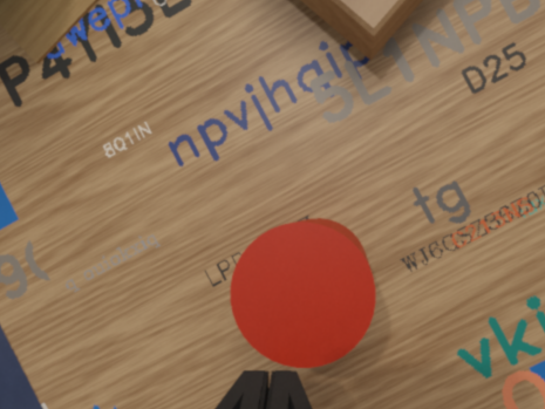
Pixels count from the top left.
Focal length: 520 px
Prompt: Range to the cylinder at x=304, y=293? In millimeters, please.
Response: About 124 millimeters

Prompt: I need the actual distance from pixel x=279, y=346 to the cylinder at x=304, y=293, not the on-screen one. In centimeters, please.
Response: About 1.4 centimeters

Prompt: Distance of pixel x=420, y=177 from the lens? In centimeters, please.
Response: About 17.7 centimeters

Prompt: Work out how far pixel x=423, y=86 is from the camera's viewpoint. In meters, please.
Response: About 0.177 meters

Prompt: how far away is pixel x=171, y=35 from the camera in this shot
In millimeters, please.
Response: About 190 millimeters

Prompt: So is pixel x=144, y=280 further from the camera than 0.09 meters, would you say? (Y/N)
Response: Y

